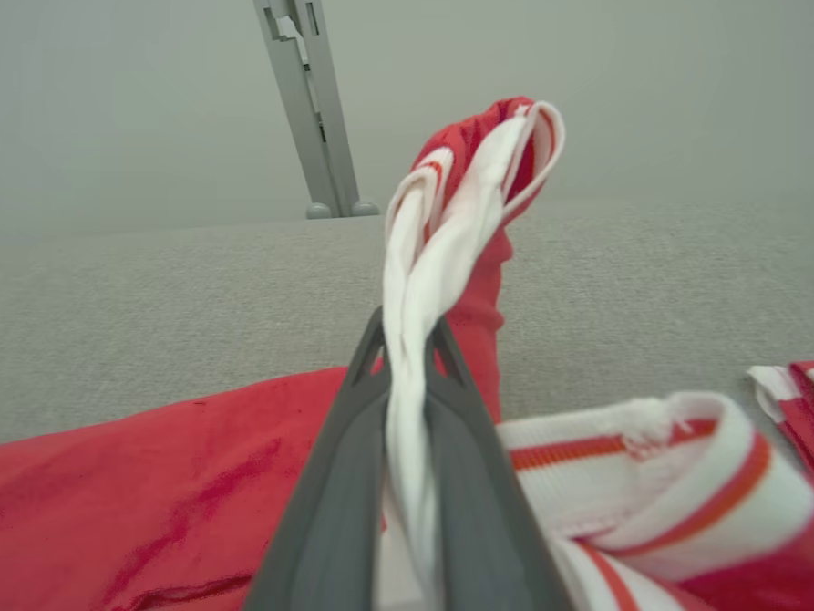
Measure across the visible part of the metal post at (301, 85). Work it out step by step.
Physical span: about 7.9 cm
Edge pixels: (279, 92), (336, 77)
Span in pixels = sqrt((336 - 279)^2 + (92 - 77)^2) = 59 px
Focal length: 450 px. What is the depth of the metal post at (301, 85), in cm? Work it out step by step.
Distance = focal length * physical span / span in pixels = 450 * 7.9 / 59 = 60.3 cm
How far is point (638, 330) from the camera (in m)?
0.23
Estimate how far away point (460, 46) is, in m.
0.54
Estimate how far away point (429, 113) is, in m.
0.59
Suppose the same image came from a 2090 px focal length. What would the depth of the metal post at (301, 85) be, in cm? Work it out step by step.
Distance = focal length * physical span / span in pixels = 2090 * 7.9 / 59 = 279.8 cm
